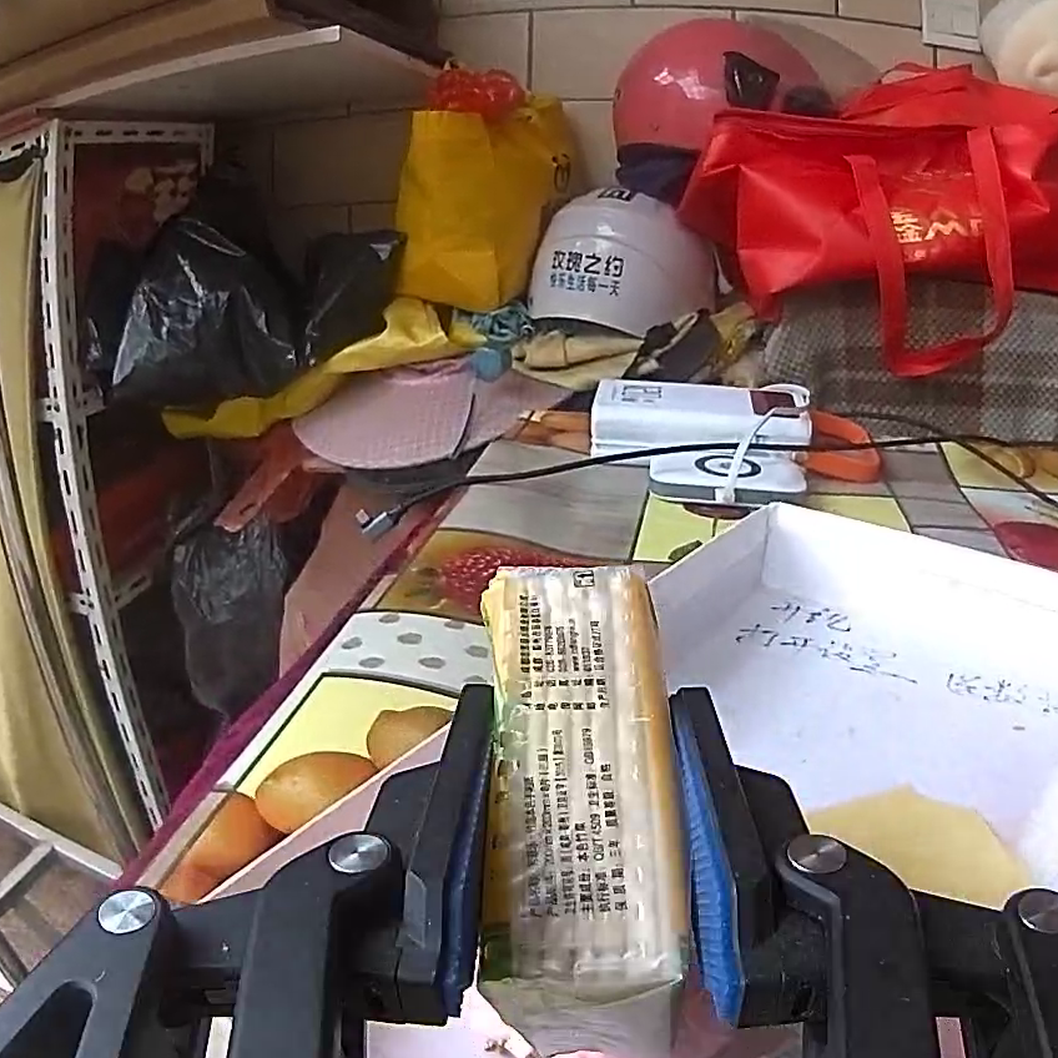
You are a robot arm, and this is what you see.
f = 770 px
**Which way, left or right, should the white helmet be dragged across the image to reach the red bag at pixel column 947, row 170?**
right

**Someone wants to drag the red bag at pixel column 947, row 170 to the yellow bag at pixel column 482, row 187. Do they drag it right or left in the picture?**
left

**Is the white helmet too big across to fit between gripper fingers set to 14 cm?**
yes

